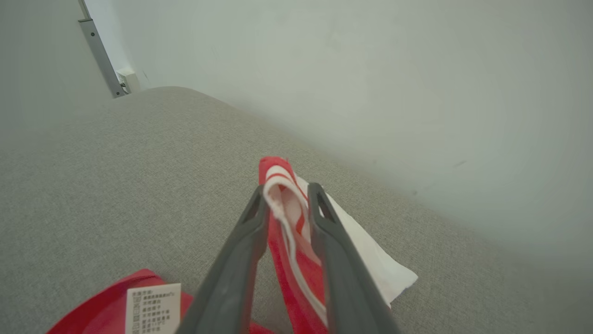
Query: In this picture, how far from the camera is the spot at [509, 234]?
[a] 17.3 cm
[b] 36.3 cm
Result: b
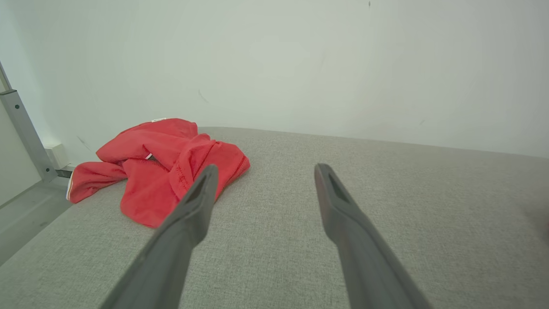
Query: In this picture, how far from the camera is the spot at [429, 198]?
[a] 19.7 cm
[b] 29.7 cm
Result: b
